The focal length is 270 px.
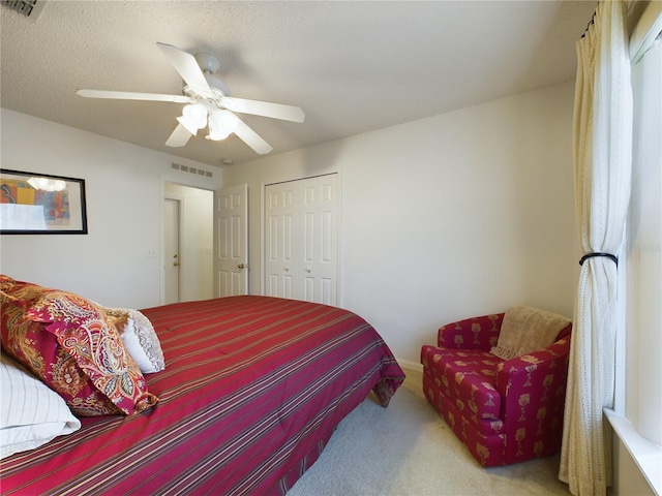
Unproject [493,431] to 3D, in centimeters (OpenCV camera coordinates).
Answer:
(89, 100, 149)

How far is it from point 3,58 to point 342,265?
304 centimetres

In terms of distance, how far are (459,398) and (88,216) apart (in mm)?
3833

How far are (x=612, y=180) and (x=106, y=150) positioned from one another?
4300 mm

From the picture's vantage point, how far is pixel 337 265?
3.23m

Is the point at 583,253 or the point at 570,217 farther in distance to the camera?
the point at 570,217

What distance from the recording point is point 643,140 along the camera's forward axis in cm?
119

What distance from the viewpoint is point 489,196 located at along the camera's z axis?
7.85ft

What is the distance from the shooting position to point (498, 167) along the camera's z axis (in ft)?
7.73

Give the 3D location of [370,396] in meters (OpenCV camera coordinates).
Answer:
(0.33, 1.24, 2.29)

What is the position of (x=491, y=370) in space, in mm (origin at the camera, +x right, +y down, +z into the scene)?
(1044, 795, 1775)

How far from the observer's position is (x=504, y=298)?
2.33 metres

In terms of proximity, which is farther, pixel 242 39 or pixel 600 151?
pixel 242 39

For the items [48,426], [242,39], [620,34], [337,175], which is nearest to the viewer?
[48,426]

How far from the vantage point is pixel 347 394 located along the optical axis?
159 centimetres

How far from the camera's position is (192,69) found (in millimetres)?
1387

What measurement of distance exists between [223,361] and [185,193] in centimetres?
450

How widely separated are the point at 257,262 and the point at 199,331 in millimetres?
2406

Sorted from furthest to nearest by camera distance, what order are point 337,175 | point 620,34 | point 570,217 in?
point 337,175 > point 570,217 > point 620,34

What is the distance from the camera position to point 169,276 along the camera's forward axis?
4754mm

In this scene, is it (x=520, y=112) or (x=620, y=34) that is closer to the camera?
(x=620, y=34)

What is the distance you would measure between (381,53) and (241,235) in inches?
114

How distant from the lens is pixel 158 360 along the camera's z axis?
3.60 feet
